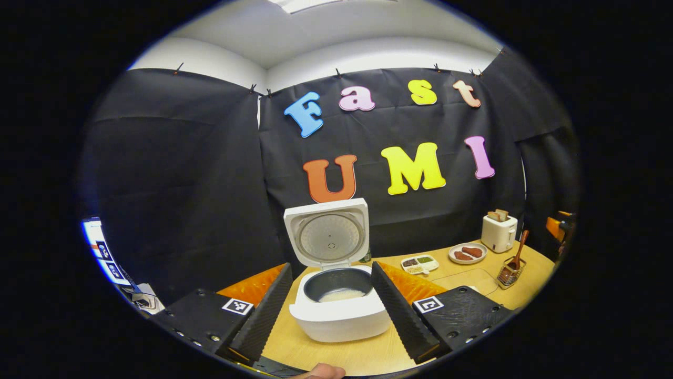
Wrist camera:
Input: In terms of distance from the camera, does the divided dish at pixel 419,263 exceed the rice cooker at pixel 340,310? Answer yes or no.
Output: yes
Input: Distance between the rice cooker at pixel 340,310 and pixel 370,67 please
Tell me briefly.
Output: About 1411 mm.
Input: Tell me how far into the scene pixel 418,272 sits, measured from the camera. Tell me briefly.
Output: About 525 mm from the camera.
